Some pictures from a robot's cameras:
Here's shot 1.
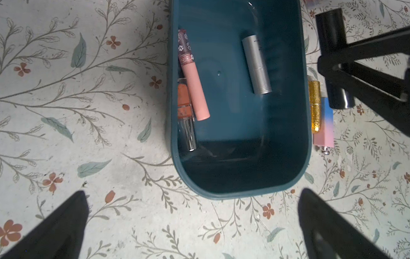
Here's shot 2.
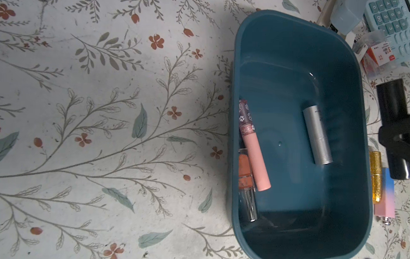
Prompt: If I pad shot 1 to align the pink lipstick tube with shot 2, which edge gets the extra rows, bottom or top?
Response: top

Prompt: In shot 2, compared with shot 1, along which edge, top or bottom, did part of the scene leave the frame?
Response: bottom

